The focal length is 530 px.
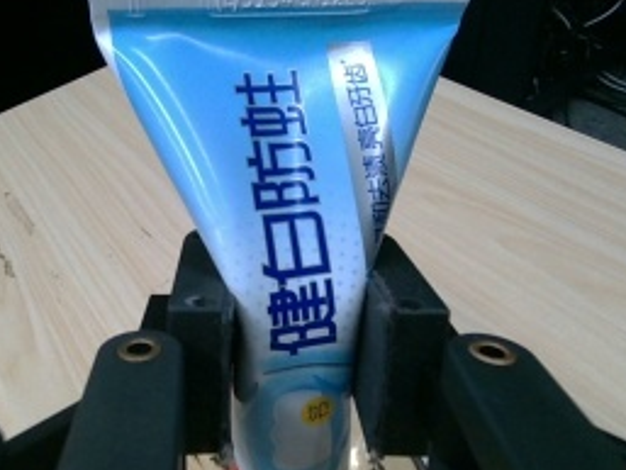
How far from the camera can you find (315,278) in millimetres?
84

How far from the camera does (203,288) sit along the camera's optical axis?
0.080 metres

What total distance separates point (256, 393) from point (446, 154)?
29.6 centimetres

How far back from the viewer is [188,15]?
8.1 cm

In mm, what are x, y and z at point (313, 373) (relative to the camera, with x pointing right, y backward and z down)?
(0, -85, 22)

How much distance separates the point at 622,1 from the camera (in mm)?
1391

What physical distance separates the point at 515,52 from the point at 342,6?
1.318m

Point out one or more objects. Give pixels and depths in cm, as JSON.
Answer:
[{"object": "blue toothpaste tube", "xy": [291, 166], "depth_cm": 8.4}]

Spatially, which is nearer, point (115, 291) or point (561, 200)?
point (115, 291)

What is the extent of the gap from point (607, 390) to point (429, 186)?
0.142m

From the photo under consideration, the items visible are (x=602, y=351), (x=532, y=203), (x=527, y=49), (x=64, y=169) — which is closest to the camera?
(x=602, y=351)

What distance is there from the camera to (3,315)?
0.894 feet

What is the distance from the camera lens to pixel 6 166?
0.367 meters

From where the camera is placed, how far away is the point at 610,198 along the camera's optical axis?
32.3 cm

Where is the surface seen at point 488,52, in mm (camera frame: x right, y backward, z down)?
(404, -1303, -429)

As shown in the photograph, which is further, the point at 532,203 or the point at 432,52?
the point at 532,203

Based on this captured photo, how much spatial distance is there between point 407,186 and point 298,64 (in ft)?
0.846

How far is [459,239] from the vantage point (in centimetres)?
30.4
